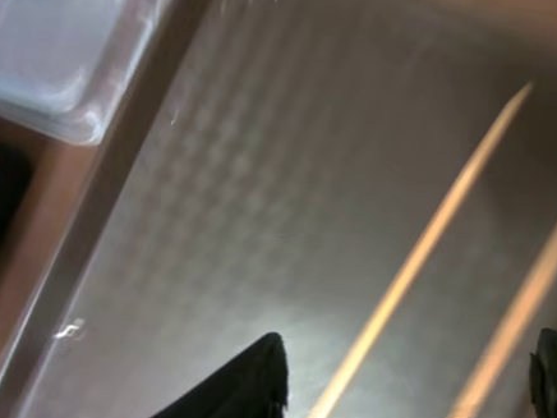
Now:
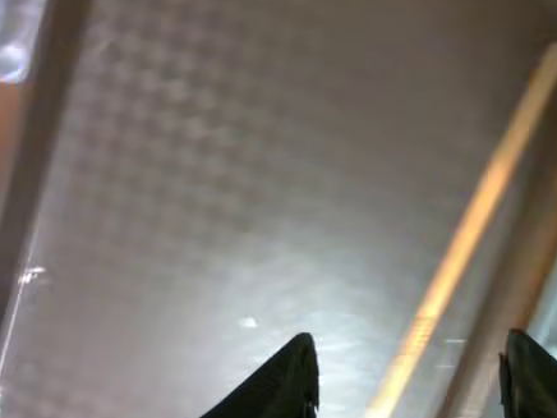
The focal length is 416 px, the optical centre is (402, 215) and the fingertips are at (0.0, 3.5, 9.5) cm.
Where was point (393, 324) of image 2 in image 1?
[427, 413]
